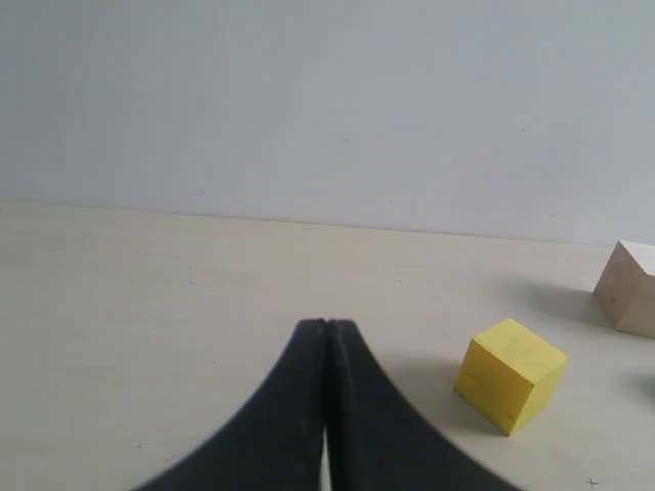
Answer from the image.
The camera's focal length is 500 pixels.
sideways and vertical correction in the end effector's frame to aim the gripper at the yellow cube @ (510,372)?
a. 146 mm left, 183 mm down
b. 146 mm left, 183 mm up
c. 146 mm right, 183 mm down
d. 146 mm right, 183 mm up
c. 146 mm right, 183 mm down
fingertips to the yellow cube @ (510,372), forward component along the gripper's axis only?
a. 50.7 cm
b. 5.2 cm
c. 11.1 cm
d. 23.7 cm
d. 23.7 cm
